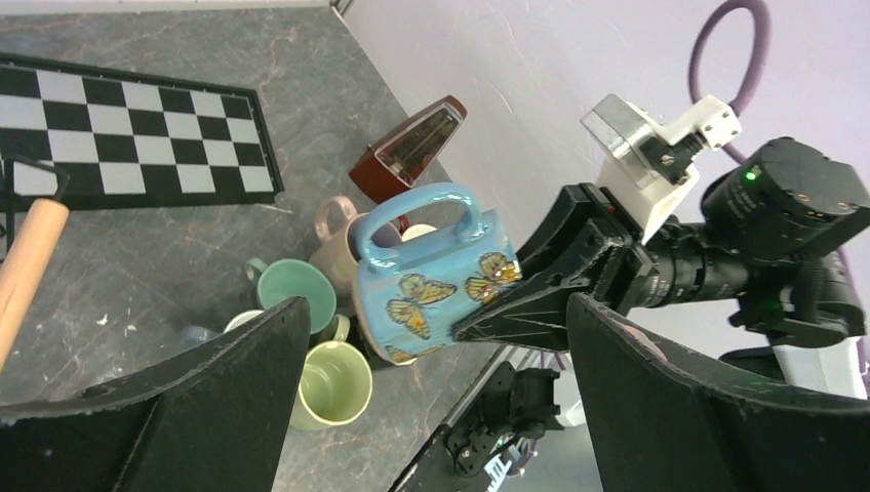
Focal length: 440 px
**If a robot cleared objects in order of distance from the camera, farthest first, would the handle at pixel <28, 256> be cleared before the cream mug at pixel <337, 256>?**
no

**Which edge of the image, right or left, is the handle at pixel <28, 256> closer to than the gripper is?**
left

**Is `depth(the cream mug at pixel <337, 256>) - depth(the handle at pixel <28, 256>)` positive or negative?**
positive

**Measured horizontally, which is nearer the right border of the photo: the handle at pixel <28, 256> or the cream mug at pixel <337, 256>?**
the cream mug

